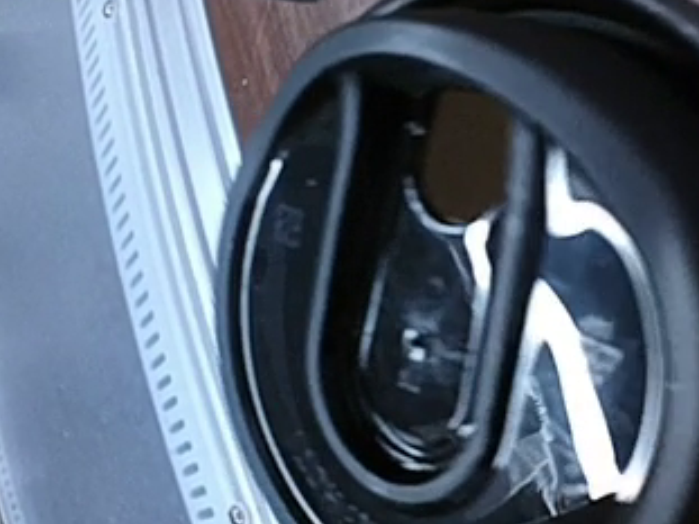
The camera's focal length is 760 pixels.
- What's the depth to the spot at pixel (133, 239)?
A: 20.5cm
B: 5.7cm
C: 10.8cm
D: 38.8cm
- D
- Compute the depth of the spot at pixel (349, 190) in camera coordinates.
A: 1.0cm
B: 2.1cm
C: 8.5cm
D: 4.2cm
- C
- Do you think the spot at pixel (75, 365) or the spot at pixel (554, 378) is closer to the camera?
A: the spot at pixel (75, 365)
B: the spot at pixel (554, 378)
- B
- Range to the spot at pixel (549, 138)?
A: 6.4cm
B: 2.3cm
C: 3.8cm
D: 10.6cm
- A
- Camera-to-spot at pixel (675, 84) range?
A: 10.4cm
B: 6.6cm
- B
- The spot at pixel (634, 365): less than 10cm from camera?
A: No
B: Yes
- B
